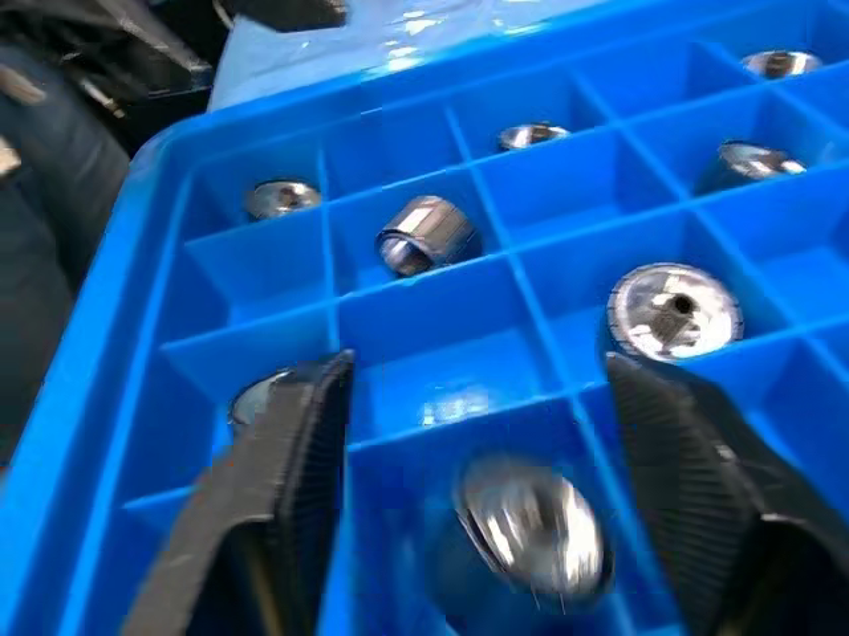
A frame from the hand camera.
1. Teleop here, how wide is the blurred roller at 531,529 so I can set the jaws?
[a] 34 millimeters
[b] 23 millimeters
b
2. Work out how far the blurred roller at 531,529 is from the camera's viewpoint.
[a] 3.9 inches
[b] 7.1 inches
a
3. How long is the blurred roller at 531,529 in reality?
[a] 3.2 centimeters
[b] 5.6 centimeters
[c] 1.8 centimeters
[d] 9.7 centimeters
a
